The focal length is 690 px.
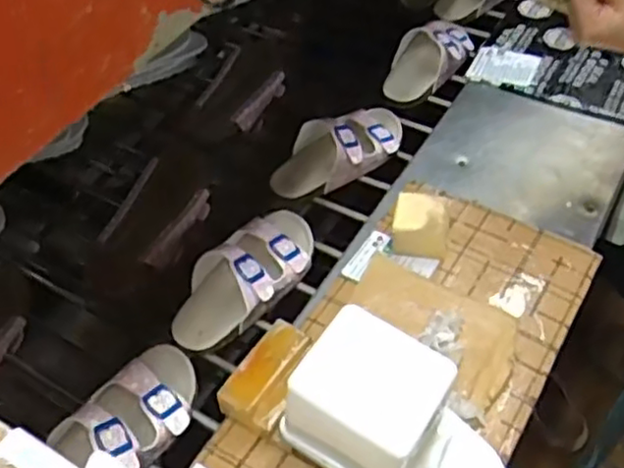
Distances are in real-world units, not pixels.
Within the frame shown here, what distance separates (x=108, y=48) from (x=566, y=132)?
2.279 feet

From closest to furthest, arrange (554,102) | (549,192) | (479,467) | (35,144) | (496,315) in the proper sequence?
(35,144), (479,467), (496,315), (549,192), (554,102)

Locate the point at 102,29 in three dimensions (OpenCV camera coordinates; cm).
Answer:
(-11.3, -11.1, 37.4)

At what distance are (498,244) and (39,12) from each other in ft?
1.87

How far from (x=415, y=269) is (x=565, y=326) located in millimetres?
164

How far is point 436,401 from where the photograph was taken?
54.8cm

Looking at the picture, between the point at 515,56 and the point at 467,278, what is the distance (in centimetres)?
43.7

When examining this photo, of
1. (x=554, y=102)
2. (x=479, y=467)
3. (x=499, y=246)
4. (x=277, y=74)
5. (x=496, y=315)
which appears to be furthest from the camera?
(x=277, y=74)

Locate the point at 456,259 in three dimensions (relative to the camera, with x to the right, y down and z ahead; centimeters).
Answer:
(16.0, 2.8, 76.6)

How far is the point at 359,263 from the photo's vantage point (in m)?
0.76

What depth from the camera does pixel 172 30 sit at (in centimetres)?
42.5

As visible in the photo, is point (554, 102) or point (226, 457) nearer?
point (226, 457)

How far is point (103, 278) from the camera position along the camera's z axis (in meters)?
0.86

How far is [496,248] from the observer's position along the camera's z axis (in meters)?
0.77

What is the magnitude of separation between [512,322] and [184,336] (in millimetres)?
350

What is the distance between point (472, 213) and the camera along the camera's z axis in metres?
0.81

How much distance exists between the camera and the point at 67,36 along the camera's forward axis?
0.35m

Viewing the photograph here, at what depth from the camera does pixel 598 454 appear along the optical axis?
4.617ft

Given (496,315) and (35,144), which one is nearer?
(35,144)

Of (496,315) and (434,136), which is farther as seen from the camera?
(434,136)

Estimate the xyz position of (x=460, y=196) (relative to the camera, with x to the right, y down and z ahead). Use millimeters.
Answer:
(179, -46, 835)

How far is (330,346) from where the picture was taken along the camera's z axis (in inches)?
21.97

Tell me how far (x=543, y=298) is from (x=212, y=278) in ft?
1.18
